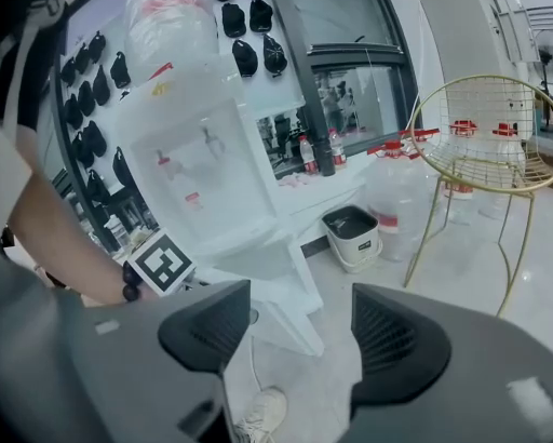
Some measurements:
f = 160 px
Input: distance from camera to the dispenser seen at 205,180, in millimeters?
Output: approx. 370 mm
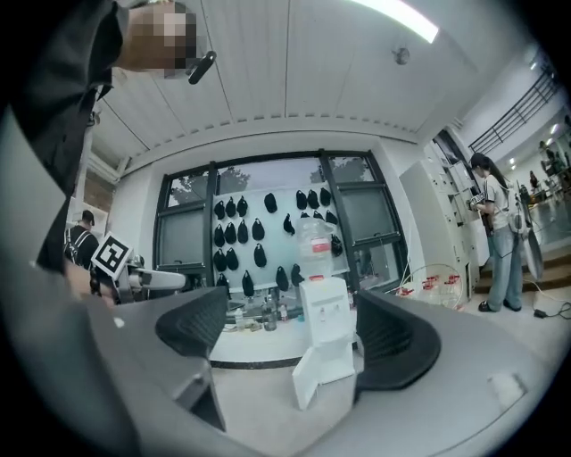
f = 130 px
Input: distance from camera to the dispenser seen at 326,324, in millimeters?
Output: approx. 824 mm
